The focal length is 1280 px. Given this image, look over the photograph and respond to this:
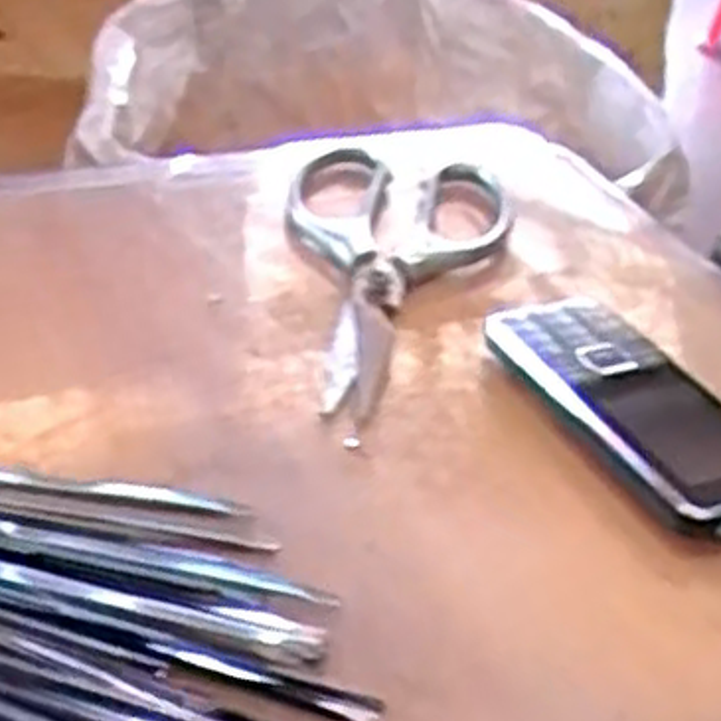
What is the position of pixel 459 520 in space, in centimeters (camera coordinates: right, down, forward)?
(3.1, 5.1, 40.3)

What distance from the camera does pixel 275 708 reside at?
328 millimetres

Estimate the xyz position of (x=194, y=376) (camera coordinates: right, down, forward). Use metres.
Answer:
(-0.060, 0.006, 0.464)

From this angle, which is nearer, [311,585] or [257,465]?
[311,585]

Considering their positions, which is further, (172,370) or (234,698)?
(172,370)

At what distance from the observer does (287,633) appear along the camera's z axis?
350 millimetres

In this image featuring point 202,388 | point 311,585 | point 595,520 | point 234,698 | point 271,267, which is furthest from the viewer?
point 271,267

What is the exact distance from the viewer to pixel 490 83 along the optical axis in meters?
0.92

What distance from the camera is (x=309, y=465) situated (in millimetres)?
425

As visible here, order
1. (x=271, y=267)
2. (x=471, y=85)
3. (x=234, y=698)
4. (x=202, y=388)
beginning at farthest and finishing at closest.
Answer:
(x=471, y=85)
(x=271, y=267)
(x=202, y=388)
(x=234, y=698)

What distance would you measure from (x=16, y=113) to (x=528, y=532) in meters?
0.65

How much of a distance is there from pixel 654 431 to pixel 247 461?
139 millimetres

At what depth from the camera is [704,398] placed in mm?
450

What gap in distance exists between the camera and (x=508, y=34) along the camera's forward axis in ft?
2.94

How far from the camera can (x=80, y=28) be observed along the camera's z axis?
2.984 feet

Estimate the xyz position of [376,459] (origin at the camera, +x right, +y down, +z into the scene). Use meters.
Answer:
(0.005, 0.033, 0.429)

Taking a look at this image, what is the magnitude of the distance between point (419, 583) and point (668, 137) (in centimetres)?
41.3

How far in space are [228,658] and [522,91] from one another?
2.059 ft

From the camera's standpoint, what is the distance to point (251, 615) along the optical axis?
0.35 m

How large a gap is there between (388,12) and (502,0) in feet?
0.27

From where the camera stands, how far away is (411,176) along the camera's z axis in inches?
23.45

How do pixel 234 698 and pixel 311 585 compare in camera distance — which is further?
pixel 311 585

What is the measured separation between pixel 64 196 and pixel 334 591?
257 mm
